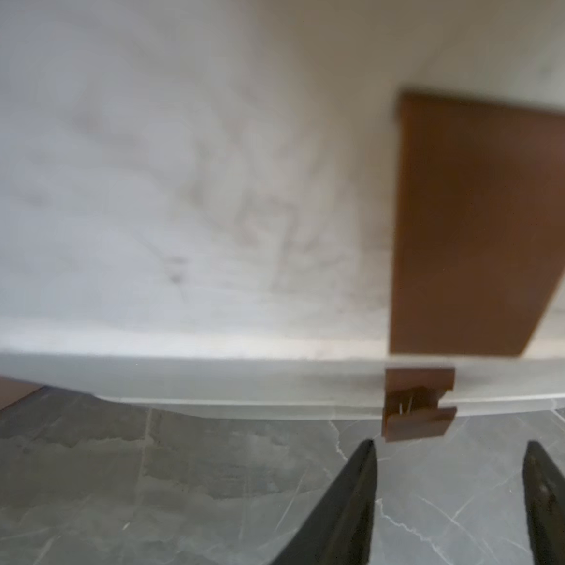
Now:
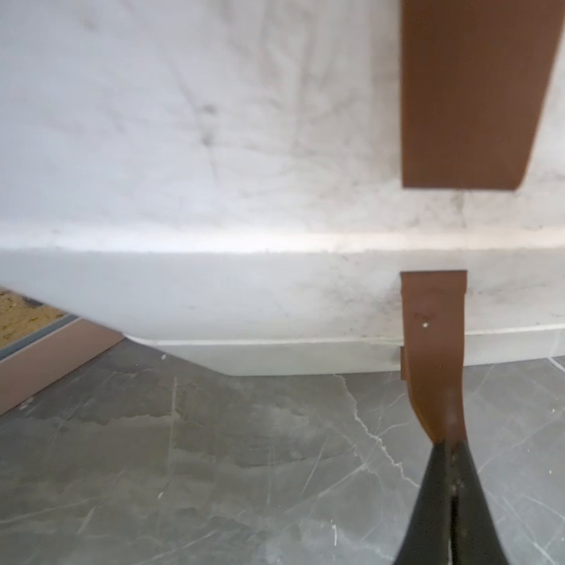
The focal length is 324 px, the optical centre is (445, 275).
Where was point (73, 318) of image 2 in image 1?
hidden
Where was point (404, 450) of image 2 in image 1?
[385, 486]
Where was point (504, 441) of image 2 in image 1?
[486, 480]
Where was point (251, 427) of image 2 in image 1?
[227, 455]
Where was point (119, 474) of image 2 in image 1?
[83, 501]
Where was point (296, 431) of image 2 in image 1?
[274, 462]
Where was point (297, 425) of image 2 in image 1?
[277, 455]
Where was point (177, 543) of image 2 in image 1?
out of view
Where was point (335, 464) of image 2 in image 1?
[313, 498]
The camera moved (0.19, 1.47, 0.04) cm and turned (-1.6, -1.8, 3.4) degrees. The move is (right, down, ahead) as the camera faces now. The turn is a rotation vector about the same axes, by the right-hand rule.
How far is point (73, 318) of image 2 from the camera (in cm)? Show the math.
Same point in image 1: hidden, so can't triangulate
Depth by eye ≈ 16.9 cm
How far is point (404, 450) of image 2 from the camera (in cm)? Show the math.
Same point in image 1: (385, 486)
Lens distortion: small, but non-square pixels can throw off triangulation
Depth by eye ≈ 20.2 cm
